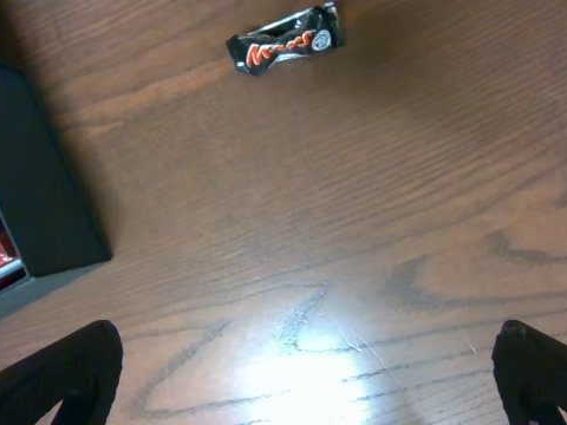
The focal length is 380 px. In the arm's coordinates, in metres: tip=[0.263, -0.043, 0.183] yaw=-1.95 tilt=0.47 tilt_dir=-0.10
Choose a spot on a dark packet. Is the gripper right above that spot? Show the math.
Dark packet: pixel (305, 34)
Spot straight below the gripper: (342, 262)
Offset right in the picture: about -0.025 m
Offset up in the picture: about 0.159 m
Picture right, in the arm's axes = (cos(yaw), sin(yaw)) = (cos(-1.95), sin(-1.95)) = (-0.370, -0.929)
Picture up, in the arm's axes = (-sin(yaw), cos(yaw)) = (0.929, -0.370)
Move = offset right * picture right + offset up * picture up = -0.025 * (-0.370, -0.929) + 0.159 * (0.929, -0.370) = (0.157, -0.036) m
Target = tip + move = (0.263, -0.043) + (0.157, -0.036) = (0.420, -0.079) m
Distance to move = sqrt(0.157^2 + (-0.036)^2) = 0.161 m
Lined up (within 0.02 m)? 0.161 >= 0.02, so no
